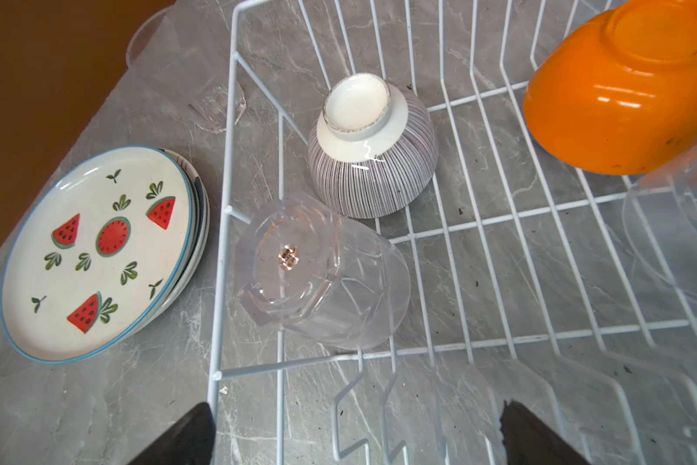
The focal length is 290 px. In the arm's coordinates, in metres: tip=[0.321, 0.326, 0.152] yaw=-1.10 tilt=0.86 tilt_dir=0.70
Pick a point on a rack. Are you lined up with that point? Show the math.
Rack: pixel (636, 344)
Going straight down, the gripper lands at: (400, 389)
Gap right in the image ≈ 0.157 m
Gap up in the image ≈ 0.027 m
Image right, in the arm's axes = (cos(yaw), sin(yaw)) = (cos(-1.10), sin(-1.10)) = (0.454, -0.891)
Image up, in the arm's axes = (-sin(yaw), cos(yaw)) = (0.891, 0.454)
Move = gap right * image right + gap up * image up = 0.157 * (0.454, -0.891) + 0.027 * (0.891, 0.454) = (0.095, -0.128) m
New position = tip + move = (0.321, 0.326) + (0.095, -0.128) = (0.416, 0.198) m
Length of the move = sqrt(0.095^2 + (-0.128)^2) = 0.159 m
Lined up (within 0.02 m)? 0.159 >= 0.02, so no
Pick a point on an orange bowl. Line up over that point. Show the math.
Orange bowl: pixel (627, 90)
Going straight down, the gripper lands at: (400, 389)
Gap right in the image ≈ 0.152 m
Gap up in the image ≈ 0.158 m
Image right, in the arm's axes = (cos(yaw), sin(yaw)) = (cos(-1.10), sin(-1.10)) = (0.454, -0.891)
Image up, in the arm's axes = (-sin(yaw), cos(yaw)) = (0.891, 0.454)
Move = gap right * image right + gap up * image up = 0.152 * (0.454, -0.891) + 0.158 * (0.891, 0.454) = (0.210, -0.064) m
New position = tip + move = (0.321, 0.326) + (0.210, -0.064) = (0.531, 0.262) m
Length of the move = sqrt(0.210^2 + (-0.064)^2) = 0.220 m
Lined up to begin with (within 0.02 m)? 0.220 >= 0.02, so no
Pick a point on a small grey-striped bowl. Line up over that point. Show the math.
Small grey-striped bowl: pixel (365, 188)
Going straight down, the gripper lands at: (400, 389)
Gap right in the image ≈ -0.013 m
Gap up in the image ≈ 0.133 m
Image right, in the arm's axes = (cos(yaw), sin(yaw)) = (cos(-1.10), sin(-1.10)) = (0.454, -0.891)
Image up, in the arm's axes = (-sin(yaw), cos(yaw)) = (0.891, 0.454)
Move = gap right * image right + gap up * image up = -0.013 * (0.454, -0.891) + 0.133 * (0.891, 0.454) = (0.113, 0.072) m
New position = tip + move = (0.321, 0.326) + (0.113, 0.072) = (0.434, 0.398) m
Length of the move = sqrt(0.113^2 + 0.072^2) = 0.134 m
Lined up to begin with (within 0.02 m)? 0.134 >= 0.02, so no
